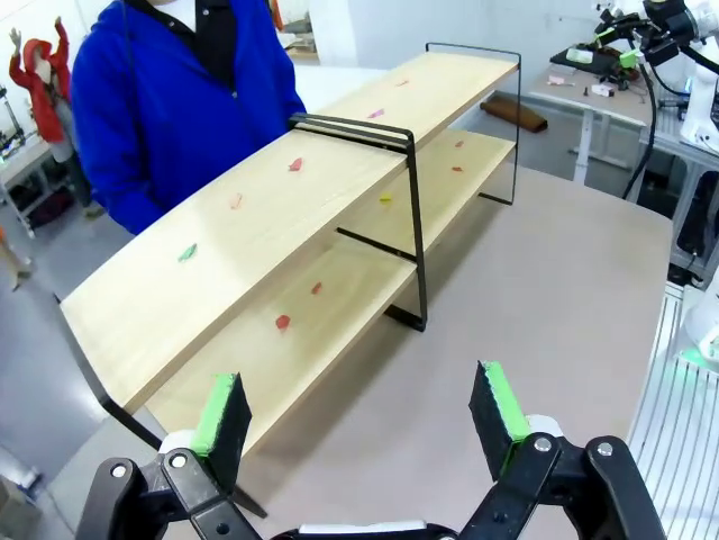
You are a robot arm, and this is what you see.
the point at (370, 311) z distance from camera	0.535 metres
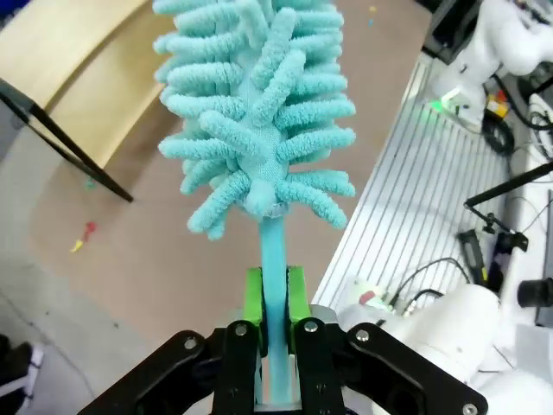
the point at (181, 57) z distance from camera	0.110 metres
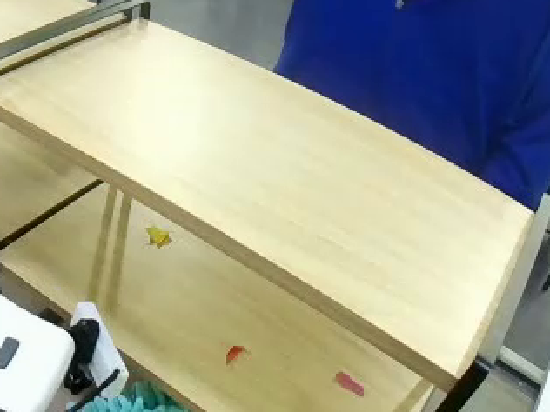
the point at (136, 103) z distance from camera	0.457 metres
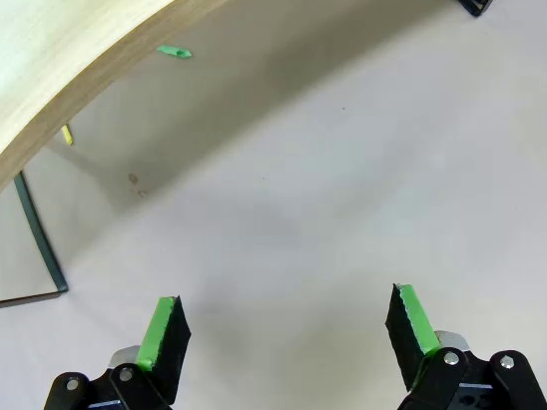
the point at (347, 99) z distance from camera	0.238 metres
